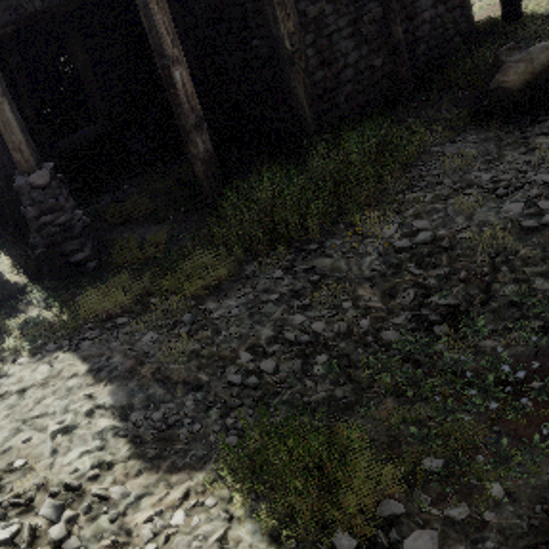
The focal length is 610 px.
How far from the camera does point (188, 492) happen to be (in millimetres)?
4783

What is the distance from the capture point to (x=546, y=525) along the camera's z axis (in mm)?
4010

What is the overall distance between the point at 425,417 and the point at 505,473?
82cm

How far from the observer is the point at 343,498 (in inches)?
175

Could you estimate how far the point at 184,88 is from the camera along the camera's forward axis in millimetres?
9410

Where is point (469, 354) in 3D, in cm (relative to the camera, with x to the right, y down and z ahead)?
(166, 69, 550)

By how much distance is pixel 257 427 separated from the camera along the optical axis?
16.5ft

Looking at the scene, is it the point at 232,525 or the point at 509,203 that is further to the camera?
the point at 509,203

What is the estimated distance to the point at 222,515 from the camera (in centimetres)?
454

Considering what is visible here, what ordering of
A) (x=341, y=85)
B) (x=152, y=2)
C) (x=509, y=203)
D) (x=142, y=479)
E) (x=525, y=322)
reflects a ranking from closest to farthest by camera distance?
(x=142, y=479), (x=525, y=322), (x=509, y=203), (x=152, y=2), (x=341, y=85)

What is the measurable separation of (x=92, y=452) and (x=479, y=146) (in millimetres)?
7006

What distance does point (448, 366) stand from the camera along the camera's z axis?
5.46m

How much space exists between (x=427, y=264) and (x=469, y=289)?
0.59 m

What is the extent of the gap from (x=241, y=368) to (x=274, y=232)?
8.71ft

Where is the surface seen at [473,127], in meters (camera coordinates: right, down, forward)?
(3.12, -2.36, 10.03)

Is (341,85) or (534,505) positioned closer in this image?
(534,505)

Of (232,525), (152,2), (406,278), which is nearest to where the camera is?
(232,525)

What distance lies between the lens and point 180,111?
955 centimetres

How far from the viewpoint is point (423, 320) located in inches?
252

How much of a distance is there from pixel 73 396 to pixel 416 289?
12.5ft

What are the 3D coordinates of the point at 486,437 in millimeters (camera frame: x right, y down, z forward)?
(1553, 1205, 4758)

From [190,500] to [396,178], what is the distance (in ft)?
19.4

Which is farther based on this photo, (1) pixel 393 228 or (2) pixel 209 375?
(1) pixel 393 228
